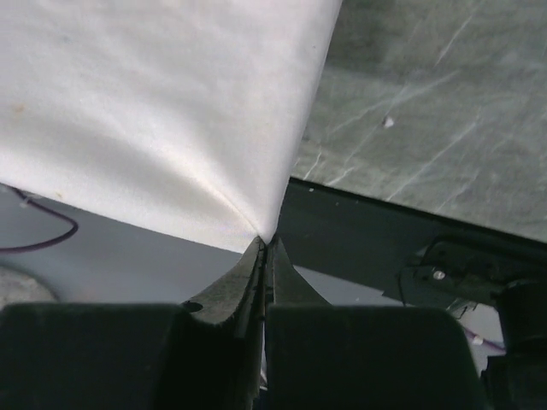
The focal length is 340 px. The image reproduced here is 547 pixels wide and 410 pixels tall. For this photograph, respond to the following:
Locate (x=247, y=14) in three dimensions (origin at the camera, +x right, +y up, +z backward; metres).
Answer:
(-0.016, 0.092, -0.162)

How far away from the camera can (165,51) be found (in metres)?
0.166

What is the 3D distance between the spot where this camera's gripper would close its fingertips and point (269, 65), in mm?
83

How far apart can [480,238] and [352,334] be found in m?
0.308

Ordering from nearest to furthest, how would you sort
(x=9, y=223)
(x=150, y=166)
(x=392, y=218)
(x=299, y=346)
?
1. (x=299, y=346)
2. (x=150, y=166)
3. (x=392, y=218)
4. (x=9, y=223)

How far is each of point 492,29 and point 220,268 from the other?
373 mm

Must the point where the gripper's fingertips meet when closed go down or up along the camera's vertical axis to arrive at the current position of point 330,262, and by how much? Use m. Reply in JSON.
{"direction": "down", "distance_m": 0.046}

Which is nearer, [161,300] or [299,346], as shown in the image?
[299,346]

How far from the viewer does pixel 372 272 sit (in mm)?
354

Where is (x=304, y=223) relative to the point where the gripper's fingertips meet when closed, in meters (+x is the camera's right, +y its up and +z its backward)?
(0.030, -0.002, -0.188)

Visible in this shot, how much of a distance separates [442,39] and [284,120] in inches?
4.97

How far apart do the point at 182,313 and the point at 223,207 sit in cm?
11.1

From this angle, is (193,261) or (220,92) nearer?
(220,92)

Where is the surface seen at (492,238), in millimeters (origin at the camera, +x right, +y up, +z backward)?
(183, -31, -286)

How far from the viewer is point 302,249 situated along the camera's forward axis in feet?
1.187

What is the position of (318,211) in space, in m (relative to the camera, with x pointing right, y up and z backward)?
(0.036, -0.008, -0.323)

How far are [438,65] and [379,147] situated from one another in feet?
0.232

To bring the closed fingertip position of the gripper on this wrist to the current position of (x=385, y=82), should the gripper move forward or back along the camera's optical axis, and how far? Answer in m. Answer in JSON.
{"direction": "forward", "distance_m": 0.080}

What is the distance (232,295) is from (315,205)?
24.1 centimetres

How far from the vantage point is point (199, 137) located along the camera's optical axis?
0.157m

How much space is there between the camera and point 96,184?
6.57 inches

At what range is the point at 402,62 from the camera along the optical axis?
218 millimetres

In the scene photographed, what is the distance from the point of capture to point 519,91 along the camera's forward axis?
8.20 inches

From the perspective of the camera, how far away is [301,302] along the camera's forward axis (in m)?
0.079

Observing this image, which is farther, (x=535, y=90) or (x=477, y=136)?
(x=477, y=136)

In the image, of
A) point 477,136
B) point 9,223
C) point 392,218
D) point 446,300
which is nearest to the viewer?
point 477,136

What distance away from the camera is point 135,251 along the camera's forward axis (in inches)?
19.05
